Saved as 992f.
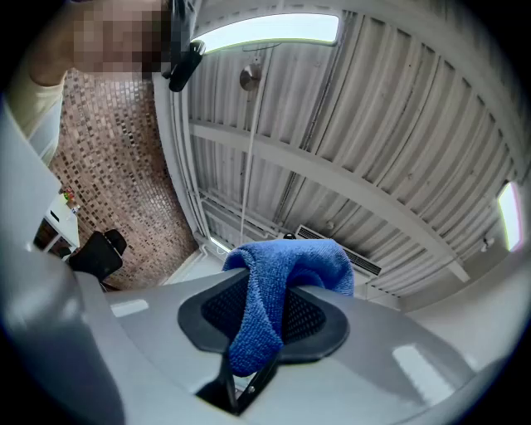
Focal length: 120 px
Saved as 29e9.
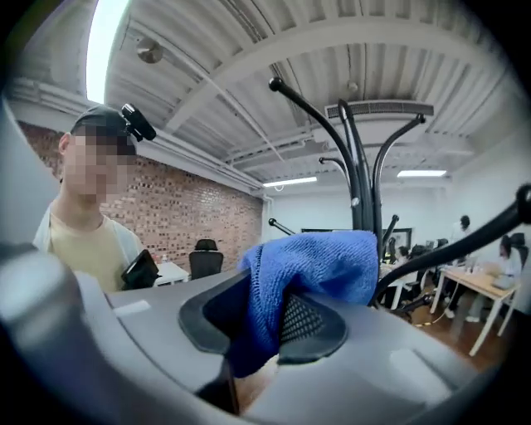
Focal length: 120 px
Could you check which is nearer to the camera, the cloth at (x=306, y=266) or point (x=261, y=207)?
The cloth at (x=306, y=266).

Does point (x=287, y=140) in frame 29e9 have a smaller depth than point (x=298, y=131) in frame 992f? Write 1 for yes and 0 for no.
0

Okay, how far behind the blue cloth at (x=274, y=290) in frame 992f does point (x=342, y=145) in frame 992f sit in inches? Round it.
38 inches.

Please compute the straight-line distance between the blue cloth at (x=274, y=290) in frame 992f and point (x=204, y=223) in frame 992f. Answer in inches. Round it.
118 inches.

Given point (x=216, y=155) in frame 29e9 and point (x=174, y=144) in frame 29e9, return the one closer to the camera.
Point (x=174, y=144) in frame 29e9.

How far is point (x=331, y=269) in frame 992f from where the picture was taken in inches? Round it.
4 inches.

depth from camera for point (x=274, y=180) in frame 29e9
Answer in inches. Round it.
156 inches.

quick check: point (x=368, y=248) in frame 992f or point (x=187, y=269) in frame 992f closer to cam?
Point (x=368, y=248) in frame 992f.

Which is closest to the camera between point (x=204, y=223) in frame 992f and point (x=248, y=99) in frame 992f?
Point (x=248, y=99) in frame 992f.

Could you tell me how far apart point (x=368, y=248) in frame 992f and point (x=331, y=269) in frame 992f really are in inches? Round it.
82 inches.

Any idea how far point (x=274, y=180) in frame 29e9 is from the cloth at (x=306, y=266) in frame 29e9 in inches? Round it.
157 inches.

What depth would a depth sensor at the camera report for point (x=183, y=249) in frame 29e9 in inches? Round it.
77 inches.

